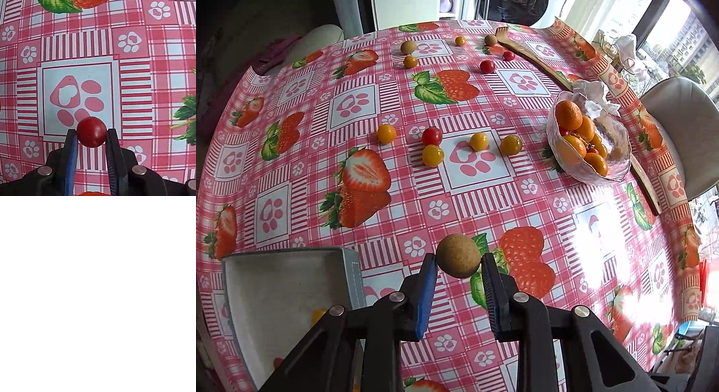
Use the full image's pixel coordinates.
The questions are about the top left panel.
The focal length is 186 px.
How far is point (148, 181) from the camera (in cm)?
6.5
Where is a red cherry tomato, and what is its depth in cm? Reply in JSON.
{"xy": [91, 132], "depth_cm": 11.3}
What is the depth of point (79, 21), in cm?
16.5
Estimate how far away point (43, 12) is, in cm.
17.6
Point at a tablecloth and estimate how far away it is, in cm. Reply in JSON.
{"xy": [155, 79], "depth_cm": 14.4}
